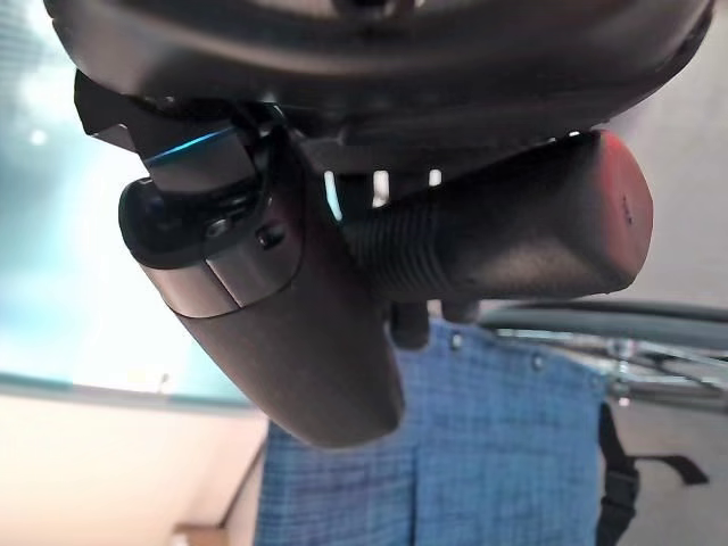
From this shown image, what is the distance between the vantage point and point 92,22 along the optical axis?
4.0cm

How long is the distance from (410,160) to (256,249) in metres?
0.040

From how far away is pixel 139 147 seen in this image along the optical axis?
0.053m

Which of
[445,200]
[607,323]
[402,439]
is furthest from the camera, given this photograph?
[607,323]

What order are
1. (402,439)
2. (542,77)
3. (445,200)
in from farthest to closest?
(402,439) → (445,200) → (542,77)

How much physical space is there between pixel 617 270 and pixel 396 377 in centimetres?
5.2

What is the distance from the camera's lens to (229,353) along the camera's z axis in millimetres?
68

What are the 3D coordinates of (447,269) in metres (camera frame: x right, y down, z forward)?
(0.017, -0.003, 0.070)

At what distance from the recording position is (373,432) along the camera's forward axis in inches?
3.32

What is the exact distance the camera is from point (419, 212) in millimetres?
74

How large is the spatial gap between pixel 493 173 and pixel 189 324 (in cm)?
6.5

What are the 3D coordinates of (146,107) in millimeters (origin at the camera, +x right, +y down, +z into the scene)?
(-33, -27, 52)

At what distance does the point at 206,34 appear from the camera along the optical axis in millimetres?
40

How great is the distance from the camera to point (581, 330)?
274mm

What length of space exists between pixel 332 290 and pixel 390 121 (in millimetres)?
32

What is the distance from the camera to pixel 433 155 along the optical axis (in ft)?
0.241

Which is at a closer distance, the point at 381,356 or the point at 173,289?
the point at 173,289

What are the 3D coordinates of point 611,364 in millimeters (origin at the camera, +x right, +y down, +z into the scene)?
(273, 89, 377)

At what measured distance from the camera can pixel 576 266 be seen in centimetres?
6.1

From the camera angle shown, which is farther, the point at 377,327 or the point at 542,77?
the point at 377,327

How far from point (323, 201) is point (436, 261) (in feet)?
0.084

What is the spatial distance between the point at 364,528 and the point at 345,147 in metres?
0.189
